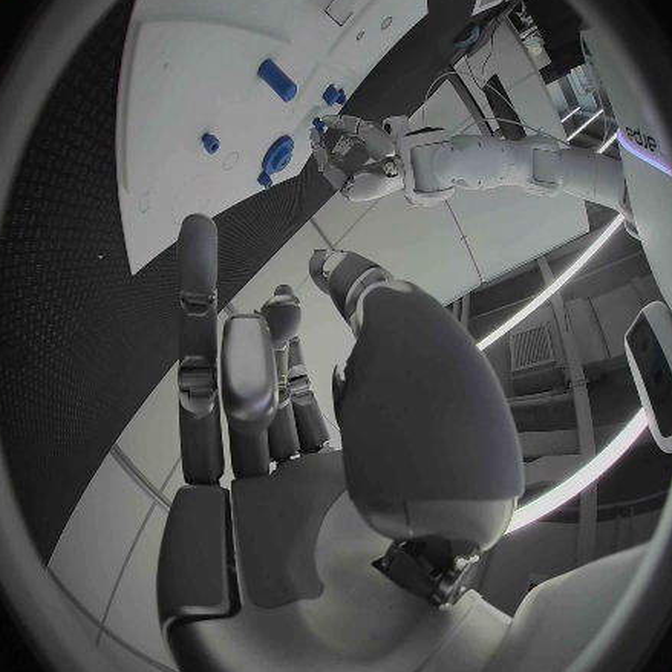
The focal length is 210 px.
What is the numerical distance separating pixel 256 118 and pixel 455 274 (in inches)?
65.86

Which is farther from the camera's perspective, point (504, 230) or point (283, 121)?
point (504, 230)

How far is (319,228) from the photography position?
132.1cm

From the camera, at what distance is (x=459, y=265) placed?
1.443 metres

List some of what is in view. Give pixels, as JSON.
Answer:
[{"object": "board", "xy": [189, 75]}]

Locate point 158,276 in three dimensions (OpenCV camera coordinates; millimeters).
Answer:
(-286, -76, 251)

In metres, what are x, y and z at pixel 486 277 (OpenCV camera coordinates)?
(1.173, -0.362, 1.327)

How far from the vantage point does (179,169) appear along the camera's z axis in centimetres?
14.0

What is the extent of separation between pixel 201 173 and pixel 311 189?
0.631 m

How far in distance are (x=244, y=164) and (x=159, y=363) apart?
55.2 cm

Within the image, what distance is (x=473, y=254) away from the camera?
1.373 metres

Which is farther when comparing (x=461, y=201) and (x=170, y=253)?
(x=461, y=201)

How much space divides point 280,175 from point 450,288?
1522 millimetres

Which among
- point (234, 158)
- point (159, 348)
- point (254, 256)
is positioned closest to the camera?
point (234, 158)

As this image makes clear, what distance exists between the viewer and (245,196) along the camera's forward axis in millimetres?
321

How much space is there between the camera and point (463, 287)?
1468mm

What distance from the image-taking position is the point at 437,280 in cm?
143.7

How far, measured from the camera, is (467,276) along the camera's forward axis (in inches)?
57.02
